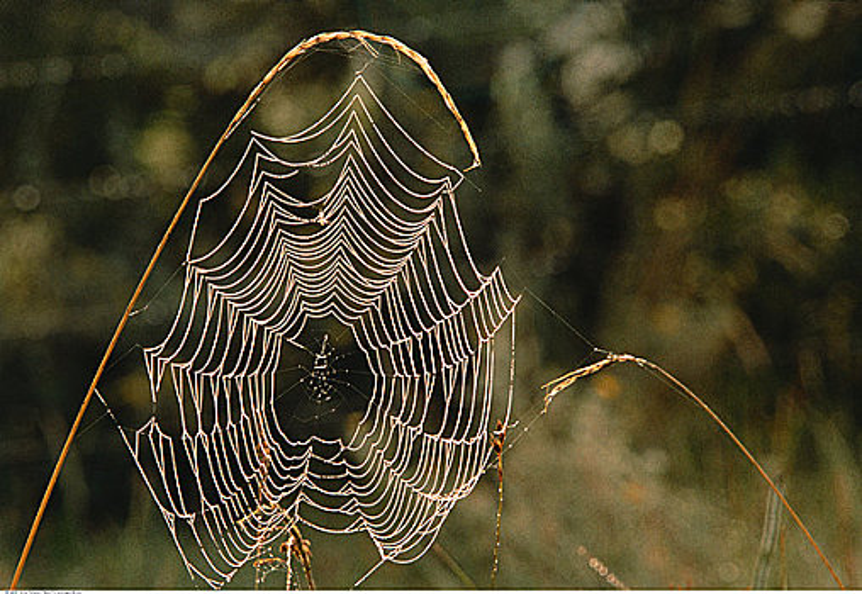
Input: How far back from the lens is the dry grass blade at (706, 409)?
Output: 0.674 m.
